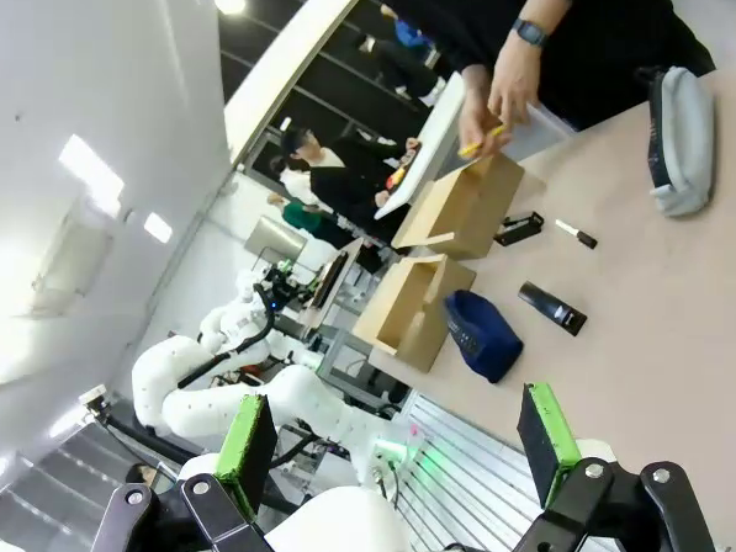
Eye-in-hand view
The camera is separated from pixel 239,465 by 4.1 inches.
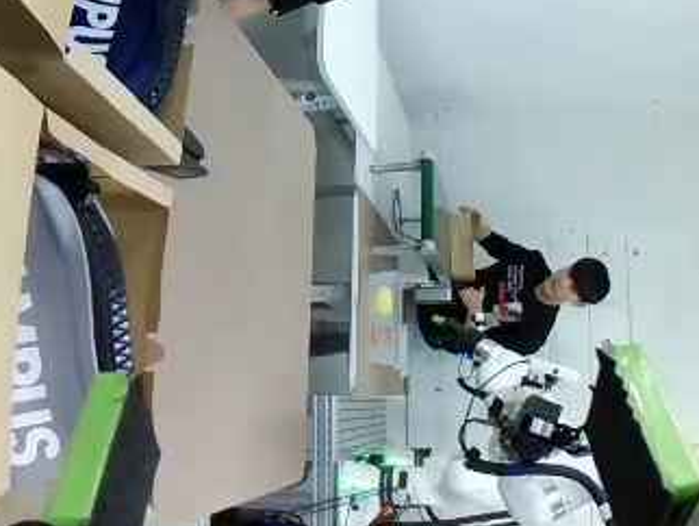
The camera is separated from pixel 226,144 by 36.1 inches.
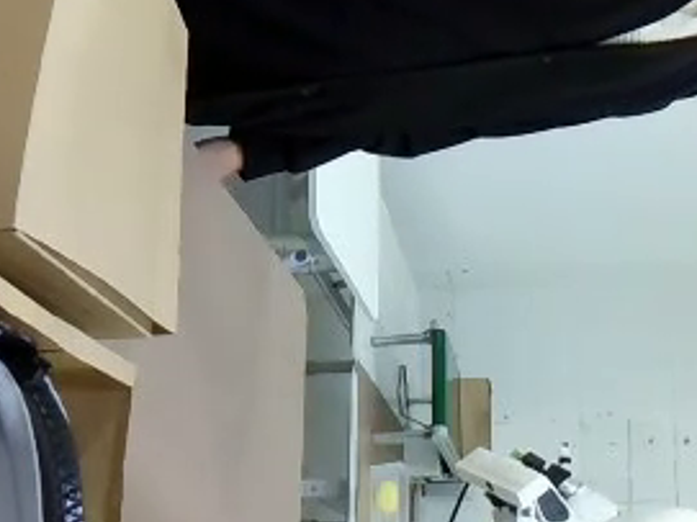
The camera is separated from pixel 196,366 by 35.7 inches.
